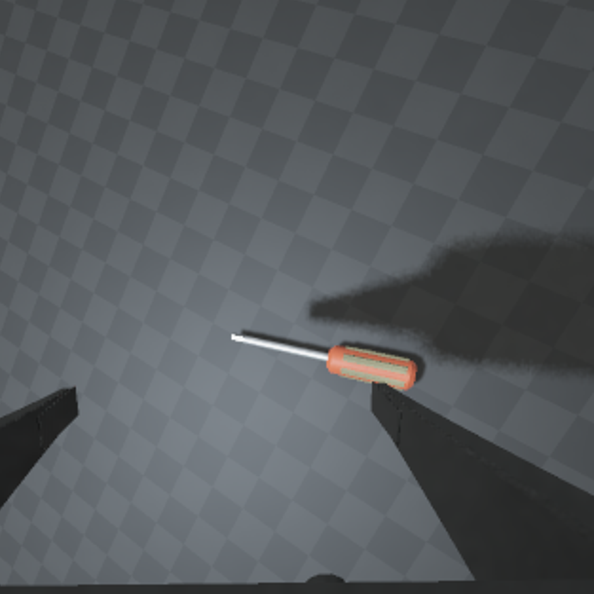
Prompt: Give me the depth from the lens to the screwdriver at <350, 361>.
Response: 25.6 cm.

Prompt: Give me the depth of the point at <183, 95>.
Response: 32.1 cm.

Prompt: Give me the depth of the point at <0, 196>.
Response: 36.1 cm.

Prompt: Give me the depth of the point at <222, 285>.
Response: 30.1 cm.

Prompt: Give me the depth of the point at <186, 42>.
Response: 32.3 cm.

